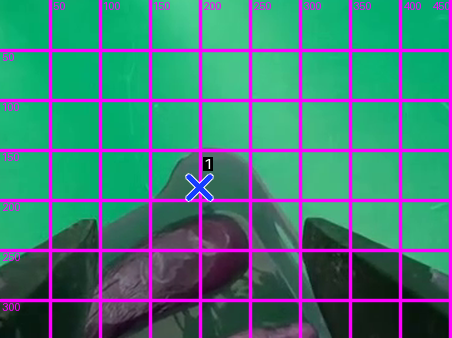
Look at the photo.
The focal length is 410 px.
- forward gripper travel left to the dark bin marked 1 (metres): 0.094
